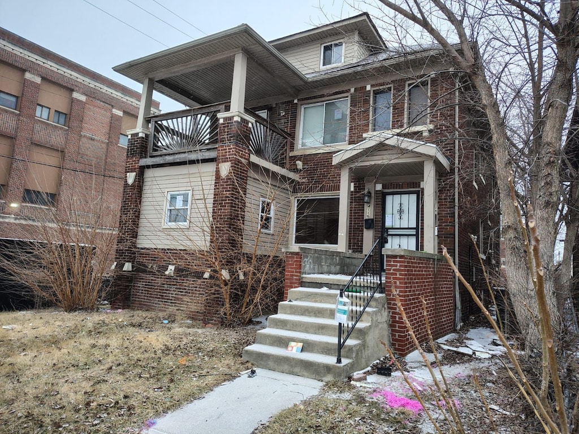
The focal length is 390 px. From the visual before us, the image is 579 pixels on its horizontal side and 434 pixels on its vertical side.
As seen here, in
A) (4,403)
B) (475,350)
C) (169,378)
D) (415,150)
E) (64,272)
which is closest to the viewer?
(4,403)

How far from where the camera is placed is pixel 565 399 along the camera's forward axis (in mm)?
3229

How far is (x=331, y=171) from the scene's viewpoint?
11219 millimetres

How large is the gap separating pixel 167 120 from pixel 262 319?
6268 mm

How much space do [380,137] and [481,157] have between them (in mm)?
3685

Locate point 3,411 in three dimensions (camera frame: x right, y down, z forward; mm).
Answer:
(-2938, 1997, 3988)

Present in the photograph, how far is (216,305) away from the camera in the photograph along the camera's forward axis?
355 inches

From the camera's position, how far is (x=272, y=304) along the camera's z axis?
988 centimetres

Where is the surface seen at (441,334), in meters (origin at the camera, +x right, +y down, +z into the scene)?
(3.27, 2.54, 8.34)

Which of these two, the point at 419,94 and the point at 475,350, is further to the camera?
the point at 419,94

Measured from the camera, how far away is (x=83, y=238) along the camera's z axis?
10508mm

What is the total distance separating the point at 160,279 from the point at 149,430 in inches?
280

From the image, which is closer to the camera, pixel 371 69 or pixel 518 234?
pixel 518 234

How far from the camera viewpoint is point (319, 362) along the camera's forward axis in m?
5.23

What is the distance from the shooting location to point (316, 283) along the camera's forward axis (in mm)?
7406

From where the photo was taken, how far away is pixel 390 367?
5.64 m

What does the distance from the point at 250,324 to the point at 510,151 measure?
6.41m

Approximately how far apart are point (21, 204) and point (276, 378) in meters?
21.1

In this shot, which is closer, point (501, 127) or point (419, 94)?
point (501, 127)

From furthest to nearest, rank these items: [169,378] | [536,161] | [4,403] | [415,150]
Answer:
[415,150] → [536,161] → [169,378] → [4,403]

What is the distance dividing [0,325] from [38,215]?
449cm

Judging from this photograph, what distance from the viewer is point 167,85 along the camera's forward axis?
1248cm

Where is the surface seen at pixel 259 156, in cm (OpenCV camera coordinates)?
(-81, -166, 1059)
